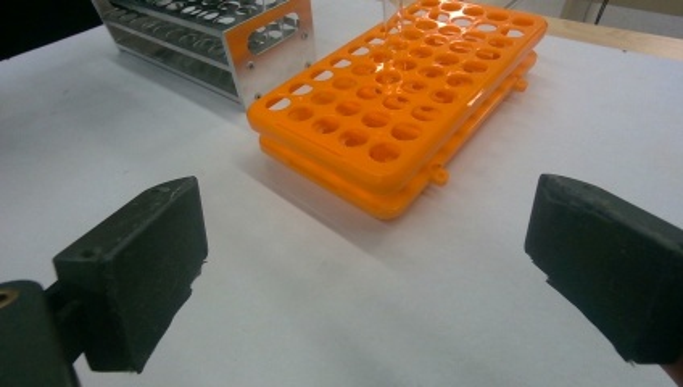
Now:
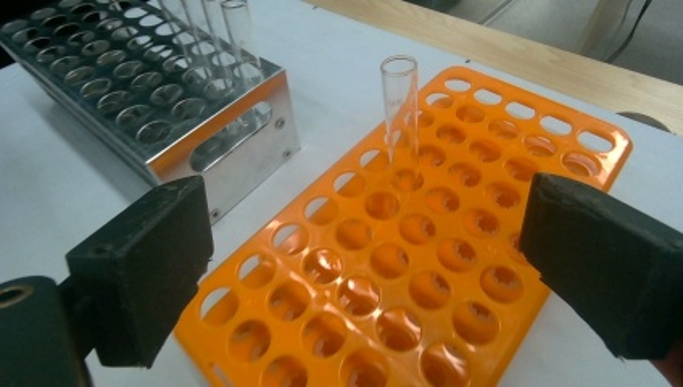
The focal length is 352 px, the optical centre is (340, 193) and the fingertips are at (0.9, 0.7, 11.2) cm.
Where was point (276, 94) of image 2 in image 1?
[303, 9]
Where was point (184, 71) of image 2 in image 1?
out of view
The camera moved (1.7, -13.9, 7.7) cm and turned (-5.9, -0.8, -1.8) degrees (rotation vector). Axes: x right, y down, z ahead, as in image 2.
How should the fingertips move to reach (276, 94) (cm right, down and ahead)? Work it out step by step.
Match in image 1: (303, 9)
Lens distortion: small
With the camera's turn undone = (303, 9) rotated by (5.9, 0.8, 1.8) degrees = (313, -41)
Disparity in y = -41 - 94 = -135 px
Pixels from centre = -41 - 193 = -234 px
Depth = (focal length * move down - pixels from centre * move ahead) / disparity = (352 * (-13.9) - (-234) * 7.7) / (-135) = (-4892.8 - (-1801.8)) / (-135) = -3091 / (-135) = 22.9 cm
Right of the camera = (x - centre x) * depth / focal length = (276 - 340) * 22.9 / 352 = -4.2 cm
Down from the camera = (y - centre y) * depth / focal length = (94 - 193) * 22.9 / 352 = -6.4 cm
From the fingertips = (right, down, depth) - fingertips = (-4.2, -6.4, 22.9) - (0.9, 0.7, 11.2) = (-5.1, -7.1, 11.7) cm
Between the fingers? no
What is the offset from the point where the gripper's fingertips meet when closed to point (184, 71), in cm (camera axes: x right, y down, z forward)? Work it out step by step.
Match in image 1: out of view, so can't triangulate
Depth by eye: about 22.6 cm
Right of the camera = (x - centre x) * depth / focal length = (184 - 340) * 22.6 / 352 = -10.0 cm
Down from the camera = (y - centre y) * depth / focal length = (71 - 193) * 22.6 / 352 = -7.8 cm
From the fingertips = (right, down, depth) - fingertips = (-10.0, -7.8, 22.6) - (0.9, 0.7, 11.2) = (-10.9, -8.5, 11.4) cm
Between the fingers? no
